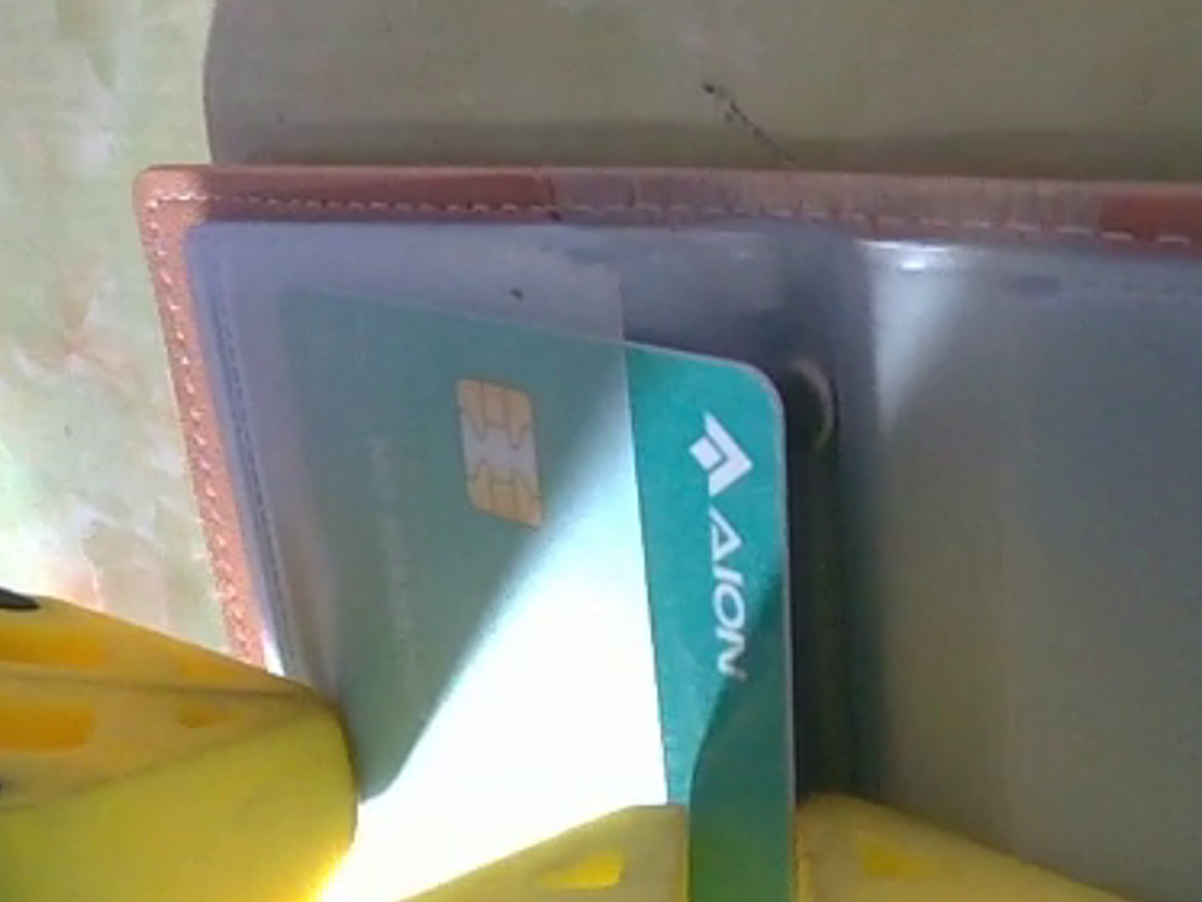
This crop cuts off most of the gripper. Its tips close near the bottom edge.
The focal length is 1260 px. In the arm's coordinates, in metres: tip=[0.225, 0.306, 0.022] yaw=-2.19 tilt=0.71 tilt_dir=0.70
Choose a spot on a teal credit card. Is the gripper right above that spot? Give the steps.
Teal credit card: at (549, 558)
Spot straight below the gripper: (741, 860)
Error right in the picture: about -0.017 m
Error up in the picture: about 0.020 m
Picture right, in the arm's axes = (cos(yaw), sin(yaw)) = (cos(-2.19), sin(-2.19)) = (-0.580, -0.814)
Picture up, in the arm's axes = (-sin(yaw), cos(yaw)) = (0.814, -0.580)
Move = error right * picture right + error up * picture up = -0.017 * (-0.580, -0.814) + 0.020 * (0.814, -0.580) = (0.026, 0.002) m
New position = tip + move = (0.225, 0.306) + (0.026, 0.002) = (0.251, 0.308) m
Distance to move = sqrt(0.026^2 + 0.002^2) = 0.026 m
Lined up (within 0.02 m)? 0.026 >= 0.02, so no
